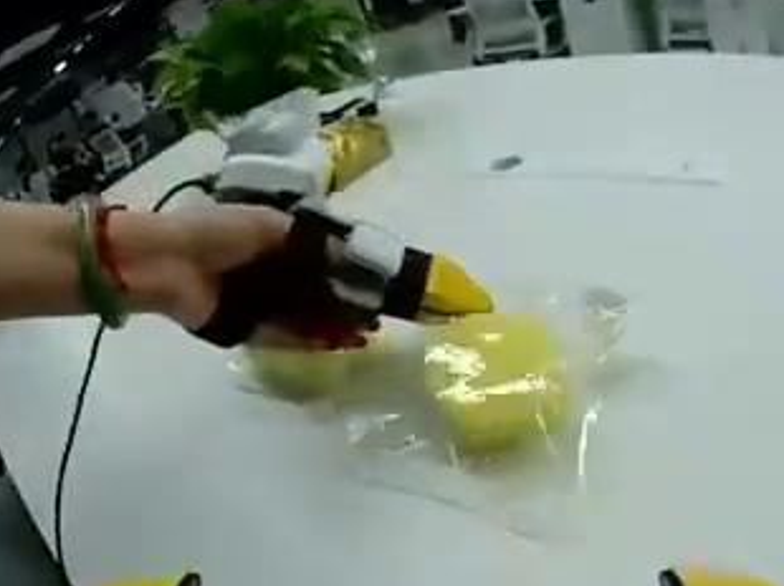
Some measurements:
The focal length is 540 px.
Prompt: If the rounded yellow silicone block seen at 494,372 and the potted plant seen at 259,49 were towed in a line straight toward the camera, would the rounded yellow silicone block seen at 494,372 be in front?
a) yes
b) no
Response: a

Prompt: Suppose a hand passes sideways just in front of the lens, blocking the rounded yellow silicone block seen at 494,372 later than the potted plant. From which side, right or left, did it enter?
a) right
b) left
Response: b

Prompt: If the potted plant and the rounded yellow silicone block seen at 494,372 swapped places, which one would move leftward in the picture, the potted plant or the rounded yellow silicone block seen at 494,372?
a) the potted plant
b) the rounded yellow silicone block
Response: b

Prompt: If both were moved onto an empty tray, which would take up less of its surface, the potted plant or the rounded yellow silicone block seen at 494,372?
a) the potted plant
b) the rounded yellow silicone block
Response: b

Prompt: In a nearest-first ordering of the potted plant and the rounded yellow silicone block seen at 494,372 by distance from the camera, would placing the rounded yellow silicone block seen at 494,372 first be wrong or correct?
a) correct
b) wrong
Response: a

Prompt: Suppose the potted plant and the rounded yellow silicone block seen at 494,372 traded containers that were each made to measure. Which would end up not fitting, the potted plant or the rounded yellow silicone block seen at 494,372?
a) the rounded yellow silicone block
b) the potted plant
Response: b

